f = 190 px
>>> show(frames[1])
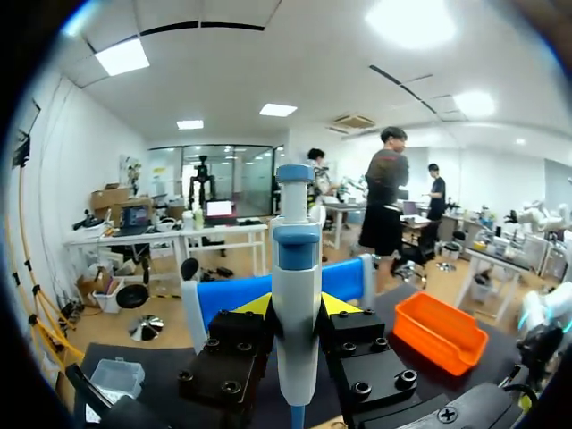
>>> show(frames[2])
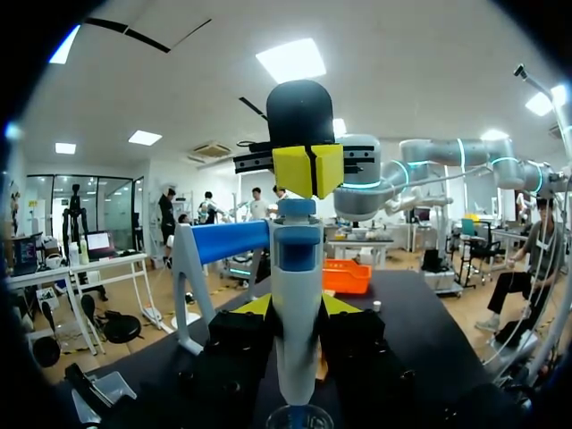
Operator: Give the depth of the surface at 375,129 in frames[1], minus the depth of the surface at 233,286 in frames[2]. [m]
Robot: 1.33 m
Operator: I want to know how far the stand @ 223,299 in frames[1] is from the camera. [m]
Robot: approximately 0.21 m
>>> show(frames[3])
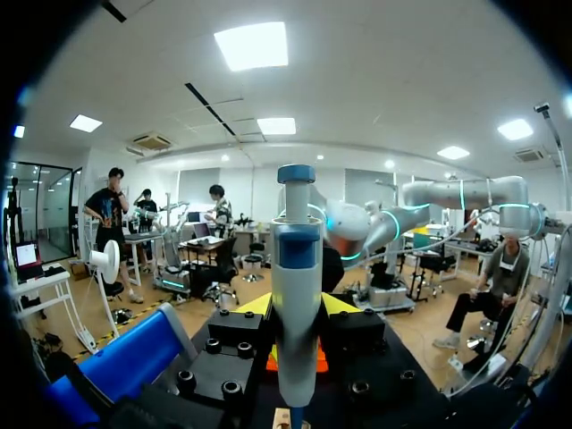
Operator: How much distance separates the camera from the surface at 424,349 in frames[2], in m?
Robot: approximately 0.26 m
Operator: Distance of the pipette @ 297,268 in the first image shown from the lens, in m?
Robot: approximately 0.08 m
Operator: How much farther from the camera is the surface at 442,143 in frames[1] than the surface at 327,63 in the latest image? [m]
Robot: 2.09 m
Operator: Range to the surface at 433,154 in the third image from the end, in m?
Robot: approximately 3.96 m
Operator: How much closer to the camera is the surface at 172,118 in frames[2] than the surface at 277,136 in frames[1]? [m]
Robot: 3.13 m
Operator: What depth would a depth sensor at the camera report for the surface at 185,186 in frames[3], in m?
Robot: approximately 5.39 m
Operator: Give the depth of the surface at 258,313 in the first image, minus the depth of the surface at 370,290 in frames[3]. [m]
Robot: -2.00 m
